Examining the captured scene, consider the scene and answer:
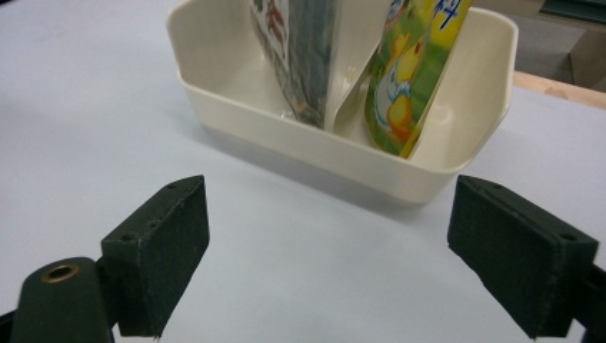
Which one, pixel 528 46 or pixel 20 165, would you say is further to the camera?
pixel 528 46

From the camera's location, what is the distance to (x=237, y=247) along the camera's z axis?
20.6 centimetres

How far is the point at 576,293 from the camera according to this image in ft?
0.214

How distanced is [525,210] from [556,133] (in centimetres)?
28.2

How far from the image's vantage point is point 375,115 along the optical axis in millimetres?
233

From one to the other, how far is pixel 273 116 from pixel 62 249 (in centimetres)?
16.4

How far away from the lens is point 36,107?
28.8 centimetres

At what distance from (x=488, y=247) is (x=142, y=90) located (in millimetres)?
325

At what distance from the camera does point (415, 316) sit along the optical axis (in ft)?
0.596

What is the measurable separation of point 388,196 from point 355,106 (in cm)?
8.1

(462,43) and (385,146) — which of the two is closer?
(385,146)

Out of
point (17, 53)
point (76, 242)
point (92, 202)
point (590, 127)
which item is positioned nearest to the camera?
point (76, 242)

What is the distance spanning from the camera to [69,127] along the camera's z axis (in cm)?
27.3

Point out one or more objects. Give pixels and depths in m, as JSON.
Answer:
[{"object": "bin", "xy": [399, 172], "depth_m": 0.199}]

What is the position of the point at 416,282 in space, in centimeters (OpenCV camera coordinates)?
(7.2, 7.0, 19.5)

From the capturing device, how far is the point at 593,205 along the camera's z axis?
236 millimetres

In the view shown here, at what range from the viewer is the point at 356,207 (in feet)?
0.750

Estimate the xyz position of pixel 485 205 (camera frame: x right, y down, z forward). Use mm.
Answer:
(48, 9, 82)
